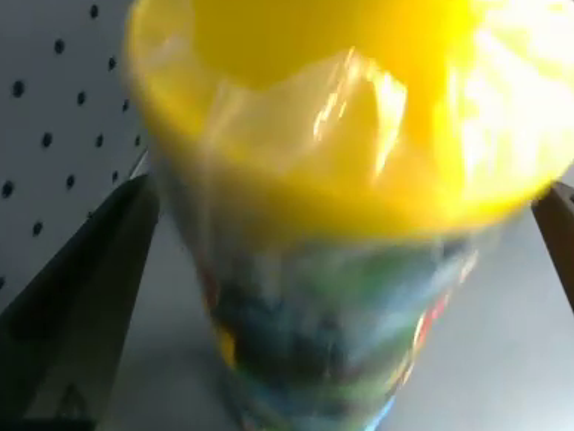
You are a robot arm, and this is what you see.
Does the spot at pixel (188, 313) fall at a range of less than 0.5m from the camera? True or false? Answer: True.
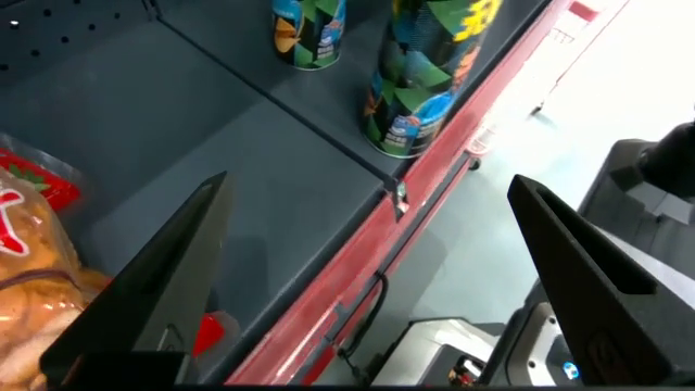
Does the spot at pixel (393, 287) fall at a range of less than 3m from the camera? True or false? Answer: True.
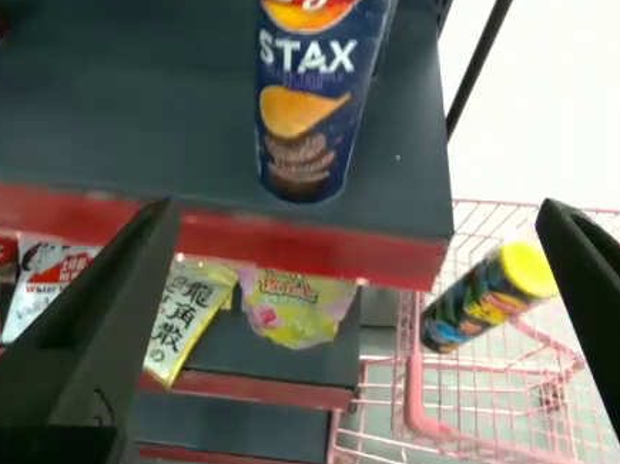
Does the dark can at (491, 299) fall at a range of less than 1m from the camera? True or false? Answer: True.
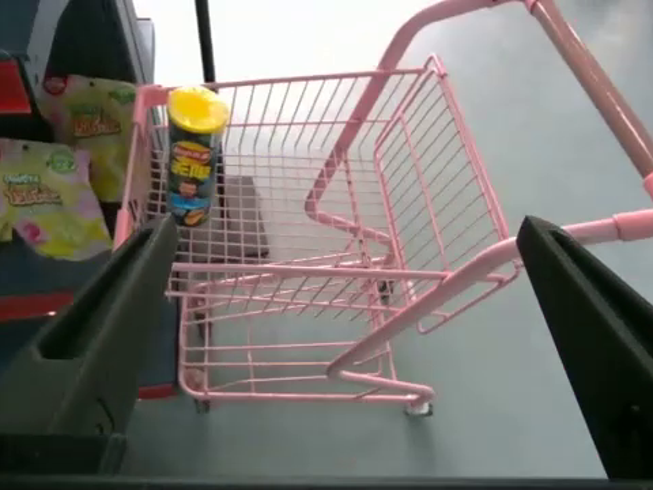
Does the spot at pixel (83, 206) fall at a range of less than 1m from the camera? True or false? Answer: True.
